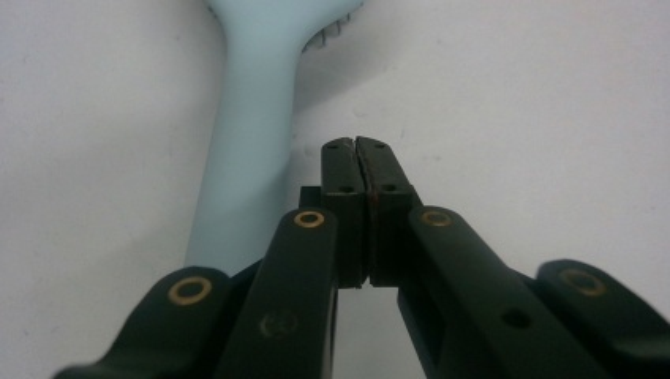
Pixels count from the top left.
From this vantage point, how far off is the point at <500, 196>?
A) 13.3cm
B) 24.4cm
A) 13.3cm
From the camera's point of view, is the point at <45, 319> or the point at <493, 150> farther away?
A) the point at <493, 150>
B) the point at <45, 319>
A) the point at <493, 150>
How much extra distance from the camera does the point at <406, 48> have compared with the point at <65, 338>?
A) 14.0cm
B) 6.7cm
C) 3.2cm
C) 3.2cm
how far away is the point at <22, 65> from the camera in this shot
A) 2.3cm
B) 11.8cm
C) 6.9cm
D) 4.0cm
B) 11.8cm
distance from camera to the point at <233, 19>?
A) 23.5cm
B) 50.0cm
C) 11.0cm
C) 11.0cm
